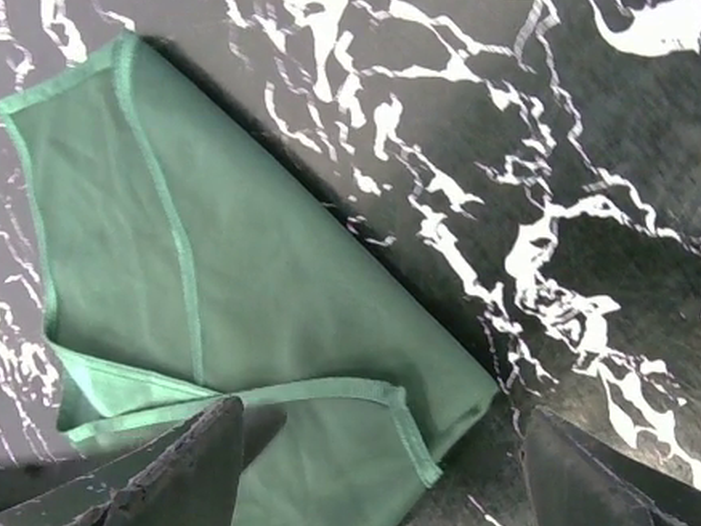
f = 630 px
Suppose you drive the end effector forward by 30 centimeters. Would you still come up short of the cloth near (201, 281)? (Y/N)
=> N
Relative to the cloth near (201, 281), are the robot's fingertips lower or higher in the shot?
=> Lower
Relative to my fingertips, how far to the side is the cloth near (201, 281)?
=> Left by 91 millimeters
